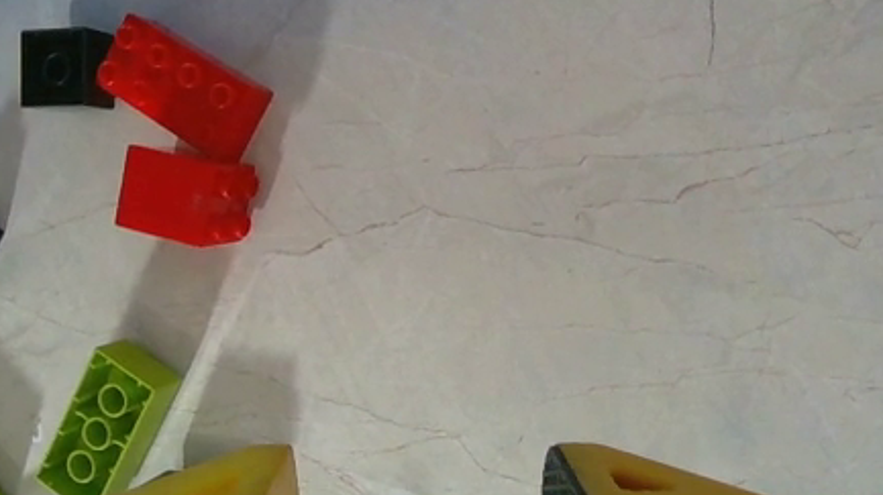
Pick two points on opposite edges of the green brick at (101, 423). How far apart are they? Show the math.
Physical size ~ 3.6 cm
Endpoints: (69, 408), (149, 446)
Size in the image = sqrt((149 - 69)**2 + (446 - 408)**2) = 89 px
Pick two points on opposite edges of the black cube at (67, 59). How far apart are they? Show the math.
Physical size ~ 3.0 cm
Endpoints: (67, 29), (67, 104)
Size in the image = 104 - 29 = 75 px
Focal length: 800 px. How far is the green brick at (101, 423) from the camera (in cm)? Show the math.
Distance = focal length * physical size / size in the image = 800 * 3.6 / 89 = 32.4 cm
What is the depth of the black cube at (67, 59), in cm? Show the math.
Distance = focal length * physical size / size in the image = 800 * 3.0 / 75 = 32.0 cm
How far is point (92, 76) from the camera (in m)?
0.32
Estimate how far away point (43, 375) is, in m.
0.35
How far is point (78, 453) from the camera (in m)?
0.32
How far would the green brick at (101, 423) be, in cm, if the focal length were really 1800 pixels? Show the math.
Distance = focal length * physical size / size in the image = 1800 * 3.6 / 89 = 72.8 cm
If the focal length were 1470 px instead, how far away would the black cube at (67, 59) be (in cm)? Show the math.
Distance = focal length * physical size / size in the image = 1470 * 3.0 / 75 = 58.8 cm
